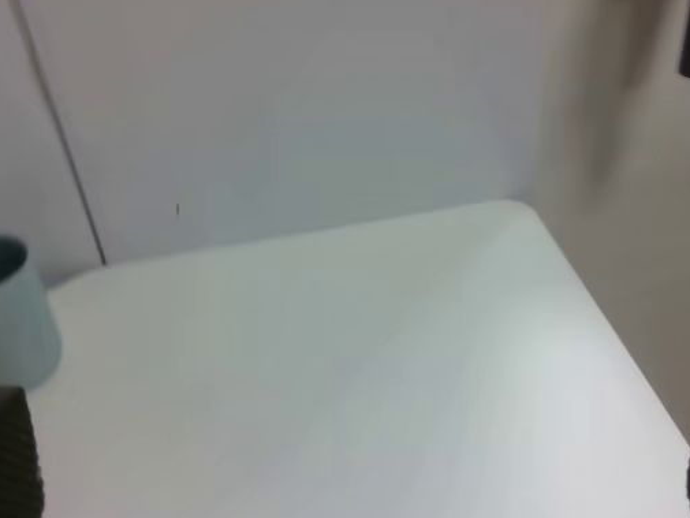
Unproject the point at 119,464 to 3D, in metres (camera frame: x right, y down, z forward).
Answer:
(-0.153, 0.140, 0.573)

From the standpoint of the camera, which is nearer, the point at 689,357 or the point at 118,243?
the point at 118,243

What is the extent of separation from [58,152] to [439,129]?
1.050 ft

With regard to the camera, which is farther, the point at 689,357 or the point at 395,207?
the point at 689,357

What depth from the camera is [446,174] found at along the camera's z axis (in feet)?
2.504

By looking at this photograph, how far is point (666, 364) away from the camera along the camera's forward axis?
113.2 centimetres

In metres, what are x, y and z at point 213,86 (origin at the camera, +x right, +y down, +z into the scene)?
(-0.105, -0.137, 0.664)

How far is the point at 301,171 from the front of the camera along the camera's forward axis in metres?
0.729

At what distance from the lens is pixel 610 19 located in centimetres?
80.9

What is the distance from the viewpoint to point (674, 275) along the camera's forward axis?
103.1 centimetres

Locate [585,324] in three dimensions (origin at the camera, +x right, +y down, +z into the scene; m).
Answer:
(0.196, 0.053, 0.682)

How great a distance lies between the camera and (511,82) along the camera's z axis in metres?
0.719

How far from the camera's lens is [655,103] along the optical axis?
872 mm

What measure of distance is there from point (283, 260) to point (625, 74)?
400 millimetres

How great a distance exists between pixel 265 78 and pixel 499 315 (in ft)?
0.896

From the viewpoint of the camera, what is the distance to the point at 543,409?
0.605m

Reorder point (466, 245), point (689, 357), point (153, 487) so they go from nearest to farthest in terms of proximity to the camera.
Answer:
1. point (153, 487)
2. point (466, 245)
3. point (689, 357)

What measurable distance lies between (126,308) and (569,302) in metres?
0.375

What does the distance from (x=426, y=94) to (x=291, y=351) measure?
0.246 m

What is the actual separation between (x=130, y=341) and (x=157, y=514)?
0.571 feet

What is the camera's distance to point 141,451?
0.581 m

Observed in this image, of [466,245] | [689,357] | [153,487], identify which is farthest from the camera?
[689,357]

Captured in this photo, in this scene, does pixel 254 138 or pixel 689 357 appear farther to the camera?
pixel 689 357
